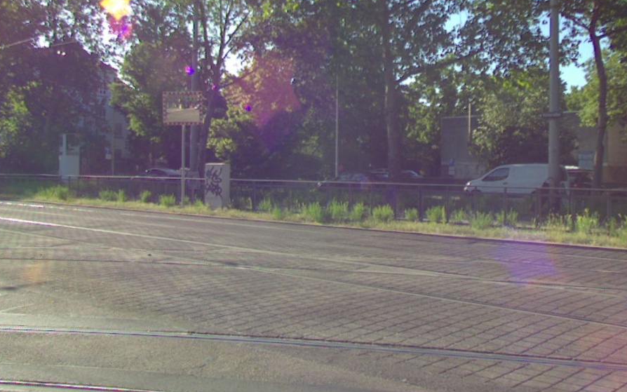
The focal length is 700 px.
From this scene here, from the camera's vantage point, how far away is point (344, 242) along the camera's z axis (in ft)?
43.9

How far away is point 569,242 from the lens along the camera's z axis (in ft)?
40.6

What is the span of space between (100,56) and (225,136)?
40.7 ft

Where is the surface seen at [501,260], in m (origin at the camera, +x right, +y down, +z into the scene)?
(2.84, 0.94, 10.76)

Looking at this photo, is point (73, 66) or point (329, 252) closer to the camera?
point (329, 252)

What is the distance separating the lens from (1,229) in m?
16.0

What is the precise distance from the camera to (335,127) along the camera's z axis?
183ft

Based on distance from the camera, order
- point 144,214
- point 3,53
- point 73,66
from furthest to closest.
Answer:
point 3,53 > point 73,66 > point 144,214

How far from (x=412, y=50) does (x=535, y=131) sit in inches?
565

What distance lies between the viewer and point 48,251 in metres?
12.0

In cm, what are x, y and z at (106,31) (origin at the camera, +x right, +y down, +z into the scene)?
(-1258, -968, 4177)

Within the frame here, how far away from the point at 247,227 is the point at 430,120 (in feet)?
199

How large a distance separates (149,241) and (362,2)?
19.8m

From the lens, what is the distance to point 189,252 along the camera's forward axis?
12.0m

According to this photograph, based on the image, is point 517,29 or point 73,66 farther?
point 73,66

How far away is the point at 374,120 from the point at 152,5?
79.5ft

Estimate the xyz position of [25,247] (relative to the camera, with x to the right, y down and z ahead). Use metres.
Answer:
(-5.16, 0.88, 12.59)

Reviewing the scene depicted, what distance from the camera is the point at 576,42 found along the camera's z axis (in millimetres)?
26539

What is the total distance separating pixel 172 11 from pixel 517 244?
33.3 metres

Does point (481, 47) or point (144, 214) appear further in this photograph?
point (481, 47)

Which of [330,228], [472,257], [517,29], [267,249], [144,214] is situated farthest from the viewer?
[517,29]

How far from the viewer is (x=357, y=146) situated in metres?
56.0

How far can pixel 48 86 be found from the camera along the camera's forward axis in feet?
154
